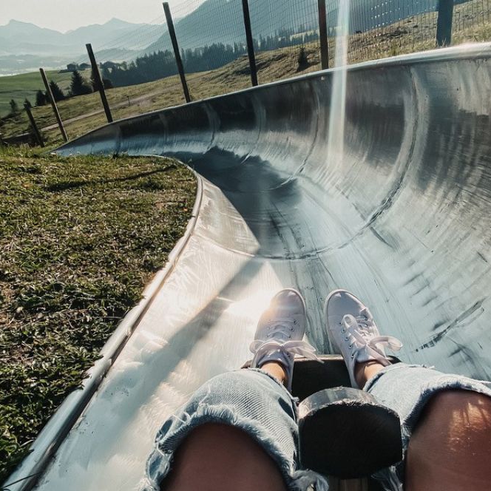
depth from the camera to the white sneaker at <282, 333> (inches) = 39.7
